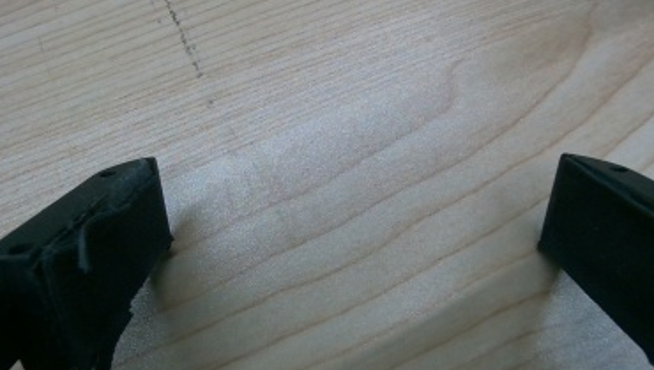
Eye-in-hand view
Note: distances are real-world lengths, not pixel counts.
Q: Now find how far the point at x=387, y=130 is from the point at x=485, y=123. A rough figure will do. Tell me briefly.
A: approx 0.03 m
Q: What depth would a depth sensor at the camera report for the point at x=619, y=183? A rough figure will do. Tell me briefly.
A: Looks like 0.07 m.
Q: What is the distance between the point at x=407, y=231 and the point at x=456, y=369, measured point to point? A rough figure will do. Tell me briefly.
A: Best guess: 0.03 m.
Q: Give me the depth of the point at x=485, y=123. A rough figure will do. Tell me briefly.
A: 0.11 m, roughly.
